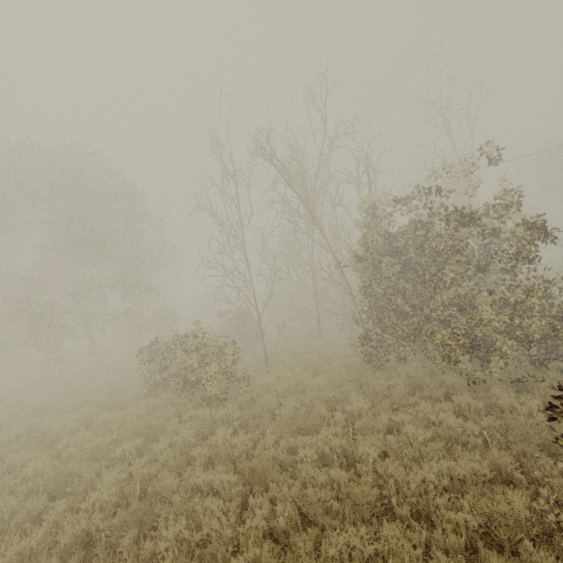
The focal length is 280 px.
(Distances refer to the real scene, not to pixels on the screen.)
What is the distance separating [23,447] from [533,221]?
1402 cm

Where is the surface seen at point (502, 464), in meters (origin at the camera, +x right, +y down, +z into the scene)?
(3.95, 3.28, 5.03)

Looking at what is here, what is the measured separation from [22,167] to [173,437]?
751 inches

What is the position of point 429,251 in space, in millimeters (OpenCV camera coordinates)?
(4180, -856, 7938)

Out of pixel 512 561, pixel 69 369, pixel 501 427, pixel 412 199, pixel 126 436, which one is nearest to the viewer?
pixel 512 561

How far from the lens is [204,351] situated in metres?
9.20

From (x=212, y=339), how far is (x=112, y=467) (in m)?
4.16

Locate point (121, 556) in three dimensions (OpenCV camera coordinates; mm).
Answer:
(-2594, 4467, 4574)

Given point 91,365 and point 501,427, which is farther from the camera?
point 91,365

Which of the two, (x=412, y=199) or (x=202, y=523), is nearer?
(x=202, y=523)

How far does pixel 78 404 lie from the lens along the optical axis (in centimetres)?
1087

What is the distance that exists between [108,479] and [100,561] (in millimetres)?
2453

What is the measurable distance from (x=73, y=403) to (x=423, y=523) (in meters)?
11.9

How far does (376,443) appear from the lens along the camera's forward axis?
586 centimetres

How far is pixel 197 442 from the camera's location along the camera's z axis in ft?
24.1

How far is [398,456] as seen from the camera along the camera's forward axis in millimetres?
5754

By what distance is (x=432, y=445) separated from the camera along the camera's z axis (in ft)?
17.4

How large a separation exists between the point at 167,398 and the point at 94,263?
11864 mm

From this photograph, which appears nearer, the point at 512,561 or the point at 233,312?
the point at 512,561

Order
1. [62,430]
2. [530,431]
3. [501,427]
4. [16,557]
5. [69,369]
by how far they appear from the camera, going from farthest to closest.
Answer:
[69,369] > [62,430] > [501,427] > [530,431] > [16,557]

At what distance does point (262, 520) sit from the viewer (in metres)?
4.41

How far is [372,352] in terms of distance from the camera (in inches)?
411

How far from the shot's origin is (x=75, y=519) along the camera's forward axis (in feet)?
16.6
